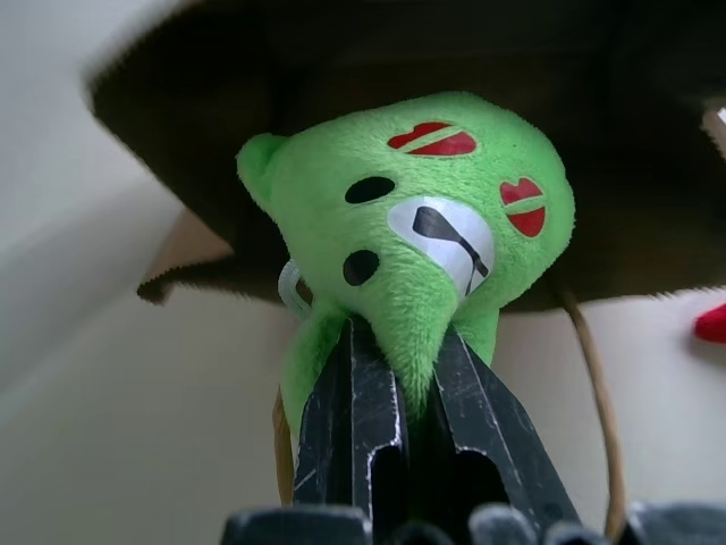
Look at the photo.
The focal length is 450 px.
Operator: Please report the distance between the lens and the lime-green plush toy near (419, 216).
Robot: about 3.3 inches
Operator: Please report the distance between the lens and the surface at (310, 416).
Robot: about 2.5 inches
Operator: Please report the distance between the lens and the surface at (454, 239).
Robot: about 3.3 inches
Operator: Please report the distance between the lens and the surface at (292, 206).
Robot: about 3.8 inches
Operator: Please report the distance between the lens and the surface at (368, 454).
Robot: about 2.2 inches
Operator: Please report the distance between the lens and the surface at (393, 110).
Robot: about 4.3 inches
